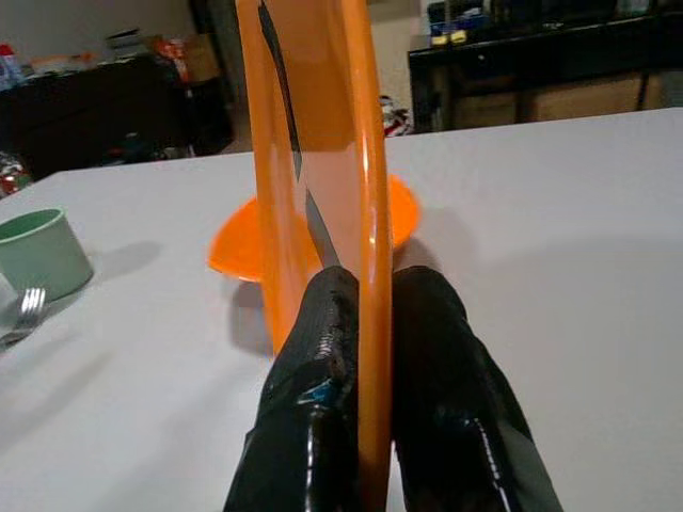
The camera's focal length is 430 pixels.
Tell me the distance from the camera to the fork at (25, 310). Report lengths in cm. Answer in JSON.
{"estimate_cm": 43.1}
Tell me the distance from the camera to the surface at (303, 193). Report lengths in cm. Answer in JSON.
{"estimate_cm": 16.0}
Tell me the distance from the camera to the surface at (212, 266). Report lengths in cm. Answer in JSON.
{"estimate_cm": 35.0}
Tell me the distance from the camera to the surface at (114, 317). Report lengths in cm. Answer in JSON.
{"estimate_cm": 40.6}
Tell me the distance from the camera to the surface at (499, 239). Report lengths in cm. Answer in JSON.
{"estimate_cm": 40.4}
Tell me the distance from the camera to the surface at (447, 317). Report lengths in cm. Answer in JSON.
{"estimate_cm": 6.9}
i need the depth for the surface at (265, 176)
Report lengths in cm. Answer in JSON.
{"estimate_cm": 21.3}
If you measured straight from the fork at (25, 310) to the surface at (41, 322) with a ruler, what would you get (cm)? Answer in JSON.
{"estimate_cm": 2.7}
